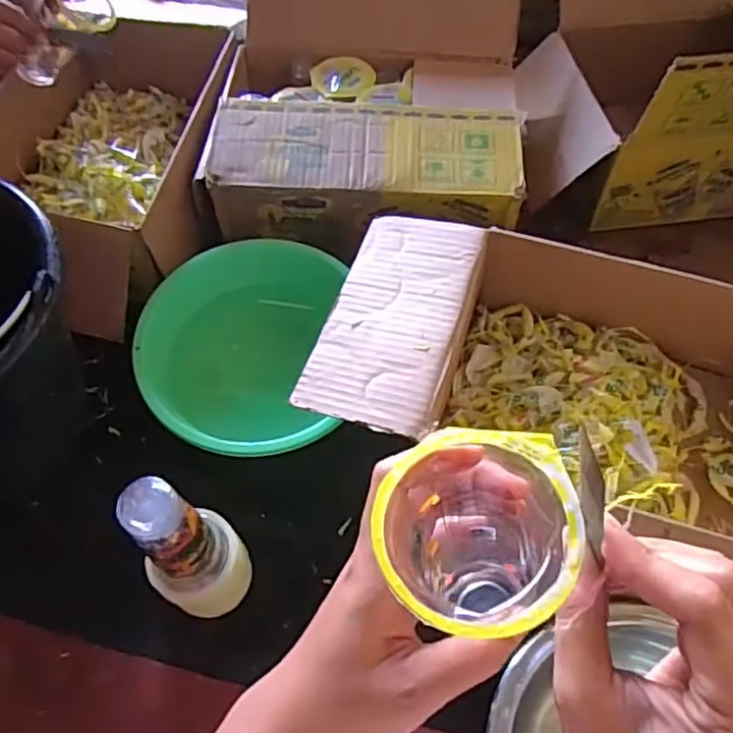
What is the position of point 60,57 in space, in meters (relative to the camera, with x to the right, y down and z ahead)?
(-0.342, -0.345, 0.711)

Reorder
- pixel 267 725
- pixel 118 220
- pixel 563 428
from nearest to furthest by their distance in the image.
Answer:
pixel 267 725
pixel 563 428
pixel 118 220

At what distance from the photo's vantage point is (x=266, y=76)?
31.09 inches

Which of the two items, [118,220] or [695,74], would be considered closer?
[695,74]

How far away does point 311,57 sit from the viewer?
786 millimetres

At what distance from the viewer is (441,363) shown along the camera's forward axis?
0.555m

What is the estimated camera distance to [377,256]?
24.85 inches

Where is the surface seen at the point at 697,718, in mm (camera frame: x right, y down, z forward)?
(96, 103, 195)

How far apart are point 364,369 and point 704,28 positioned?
26.50 inches

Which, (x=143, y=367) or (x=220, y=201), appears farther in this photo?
(x=220, y=201)

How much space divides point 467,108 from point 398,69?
0.394ft

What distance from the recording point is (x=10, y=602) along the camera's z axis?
582 millimetres

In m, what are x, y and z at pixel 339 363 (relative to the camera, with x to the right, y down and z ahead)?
(-0.024, -0.003, 0.570)

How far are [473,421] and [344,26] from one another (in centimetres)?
50.5

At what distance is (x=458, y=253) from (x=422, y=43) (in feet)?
1.127

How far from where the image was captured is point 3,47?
1.939ft

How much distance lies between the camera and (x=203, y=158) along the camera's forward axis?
68.8cm

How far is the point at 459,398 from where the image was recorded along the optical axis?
2.179 feet

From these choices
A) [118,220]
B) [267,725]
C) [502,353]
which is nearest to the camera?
[267,725]

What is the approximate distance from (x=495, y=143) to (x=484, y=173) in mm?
42

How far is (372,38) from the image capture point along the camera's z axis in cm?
79.1

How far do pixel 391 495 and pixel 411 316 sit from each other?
1.165 feet

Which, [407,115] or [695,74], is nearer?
[695,74]
